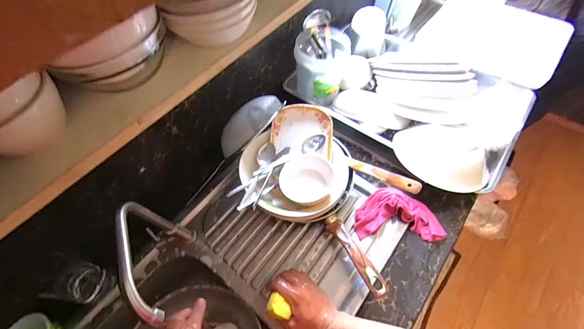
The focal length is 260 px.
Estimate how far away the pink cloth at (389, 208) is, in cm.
58.7
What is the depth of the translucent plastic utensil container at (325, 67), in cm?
72.2
